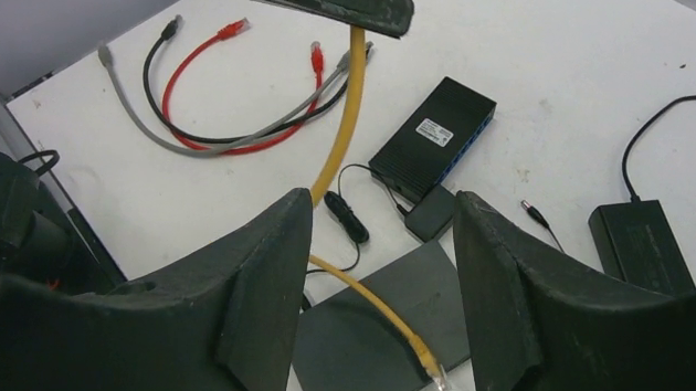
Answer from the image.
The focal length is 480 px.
Seen from the camera, to align the gripper with the black power adapter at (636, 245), should I move the gripper left or right?
Answer:
Right.
Which side border of the image, left or right, has more space between it and the black power adapter?
Answer:
Left.
